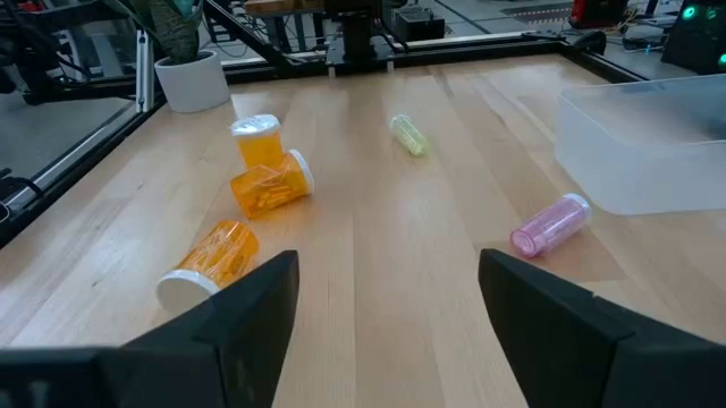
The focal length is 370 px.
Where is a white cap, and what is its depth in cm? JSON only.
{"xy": [185, 288], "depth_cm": 23.2}
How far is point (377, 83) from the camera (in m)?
0.631
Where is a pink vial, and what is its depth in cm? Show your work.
Location: (558, 221)
Edges: (517, 250), (586, 202)
Size in pixels = √((586 − 517)² + (250 − 202)²) = 84 px
Actual size ≈ 6.6 cm
Depth = focal length × actual size ÷ size in pixels = 370 × 6.6 ÷ 84 = 29.1 cm
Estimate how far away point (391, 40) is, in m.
0.734
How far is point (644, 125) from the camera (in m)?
0.377
